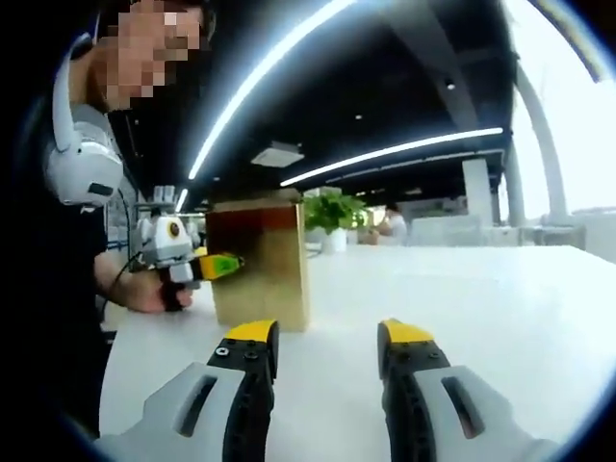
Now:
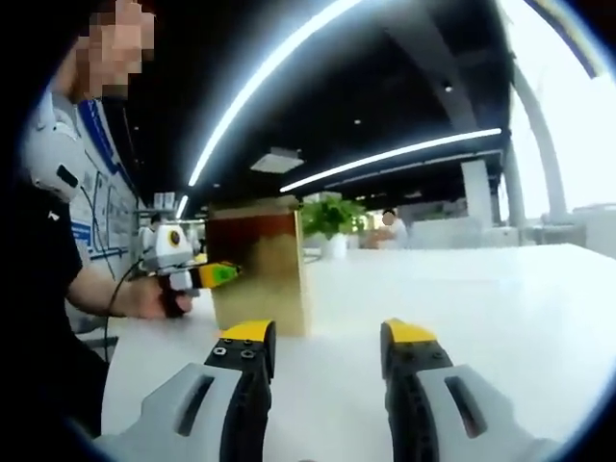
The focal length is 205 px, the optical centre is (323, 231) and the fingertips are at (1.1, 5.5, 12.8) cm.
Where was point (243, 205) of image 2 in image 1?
[244, 198]
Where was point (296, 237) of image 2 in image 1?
[298, 231]
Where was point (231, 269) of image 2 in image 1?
[233, 260]
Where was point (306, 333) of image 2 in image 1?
[306, 328]
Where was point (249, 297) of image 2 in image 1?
[250, 291]
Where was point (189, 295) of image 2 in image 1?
[189, 287]
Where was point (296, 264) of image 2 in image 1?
[298, 258]
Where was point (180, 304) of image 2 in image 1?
[180, 300]
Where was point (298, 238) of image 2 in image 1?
[300, 232]
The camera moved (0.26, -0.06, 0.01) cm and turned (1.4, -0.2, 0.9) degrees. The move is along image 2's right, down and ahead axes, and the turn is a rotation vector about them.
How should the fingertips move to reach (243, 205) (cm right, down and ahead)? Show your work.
Match in image 1: (244, 198)
Lens distortion: small
With the camera's turn undone = (244, 198) rotated by (-1.4, 0.2, -0.9) degrees = (245, 204)
Shift in x = 245 - 243 = 2 px, too small to triangulate
Depth ≈ 21.7 cm
Right of the camera ≈ -8.9 cm
Down from the camera ≈ -3.0 cm
Offset = (right, down, depth) - fingertips = (-8.9, -3.0, 21.7) - (1.1, 5.5, 12.8) = (-10.0, -8.5, 8.9) cm
Between the fingers? no
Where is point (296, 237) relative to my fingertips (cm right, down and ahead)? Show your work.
Match in image 1: (298, 231)
Lens distortion: small
With the camera's turn undone = (298, 231) rotated by (-1.4, 0.2, -0.9) degrees = (299, 236)
Shift in x = 299 - 296 = 3 px, too small to triangulate
Depth ≈ 19.9 cm
Right of the camera = (x - centre x) · depth / focal length = (296 - 323) · 19.9 / 205 = -2.6 cm
Down from the camera = (y - centre y) · depth / focal length = (237 - 231) · 19.9 / 205 = 0.6 cm
Offset = (right, down, depth) - fingertips = (-2.6, 0.6, 19.9) - (1.1, 5.5, 12.8) = (-3.7, -4.9, 7.1) cm
Between the fingers? no
